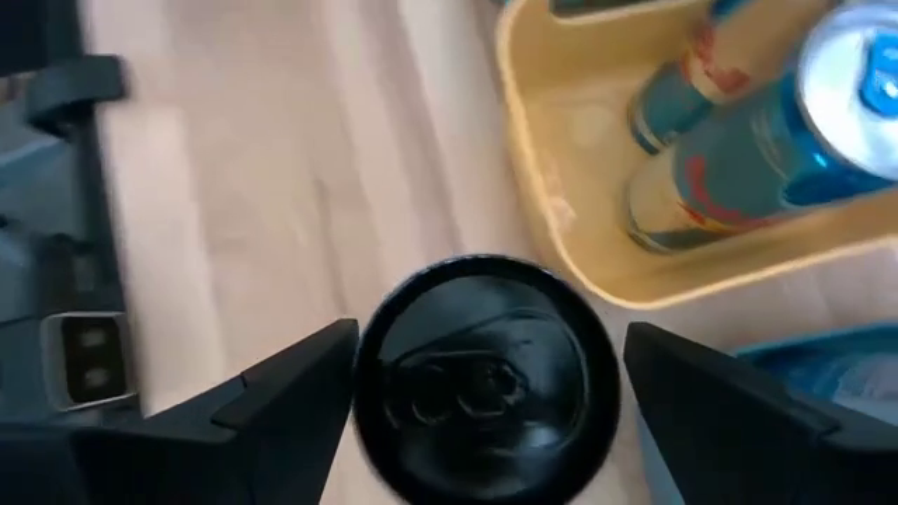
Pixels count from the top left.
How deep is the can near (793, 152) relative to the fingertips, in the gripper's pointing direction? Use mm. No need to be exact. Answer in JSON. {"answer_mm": 37}
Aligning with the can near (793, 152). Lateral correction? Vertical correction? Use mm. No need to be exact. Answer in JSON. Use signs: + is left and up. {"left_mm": -90, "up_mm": 38}
